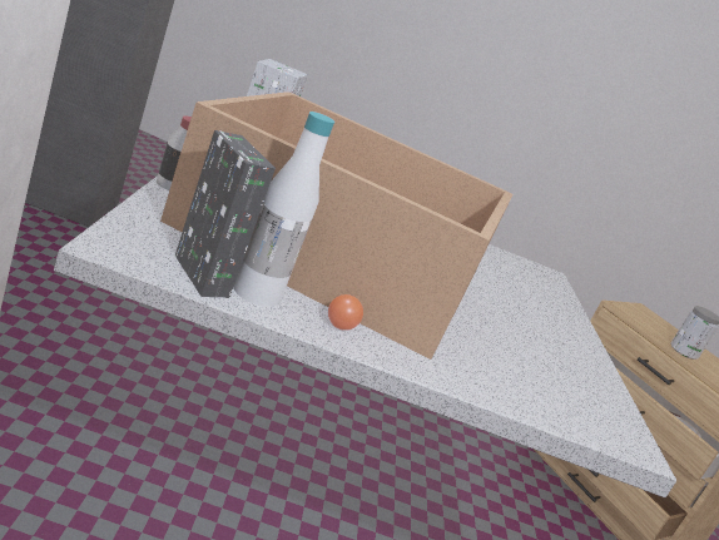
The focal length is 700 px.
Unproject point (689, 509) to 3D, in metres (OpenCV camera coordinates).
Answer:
(0.834, 0.604, 1.803)

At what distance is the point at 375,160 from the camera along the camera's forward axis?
1122 millimetres

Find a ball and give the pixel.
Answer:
[345, 312]

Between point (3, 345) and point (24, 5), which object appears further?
point (3, 345)

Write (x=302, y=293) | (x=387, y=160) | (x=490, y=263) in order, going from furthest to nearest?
(x=490, y=263) > (x=387, y=160) > (x=302, y=293)

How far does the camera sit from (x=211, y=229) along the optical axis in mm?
790

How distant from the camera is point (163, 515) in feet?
4.743

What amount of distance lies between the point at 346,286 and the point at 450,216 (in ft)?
0.984

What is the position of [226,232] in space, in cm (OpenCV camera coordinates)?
(-14.6, -4.1, 77.0)

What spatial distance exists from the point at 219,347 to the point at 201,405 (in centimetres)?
28.4

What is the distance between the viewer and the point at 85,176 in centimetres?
232.5

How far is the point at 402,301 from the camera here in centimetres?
86.3

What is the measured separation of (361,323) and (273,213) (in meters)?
0.192

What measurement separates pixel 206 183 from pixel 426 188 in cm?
41.5

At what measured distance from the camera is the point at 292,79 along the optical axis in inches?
44.80

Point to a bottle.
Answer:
(284,218)

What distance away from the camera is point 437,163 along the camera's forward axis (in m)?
1.093

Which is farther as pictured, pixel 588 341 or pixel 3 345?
pixel 3 345

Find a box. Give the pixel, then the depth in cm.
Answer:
[223,213], 76.9 cm

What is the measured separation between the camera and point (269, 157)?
2.828 feet
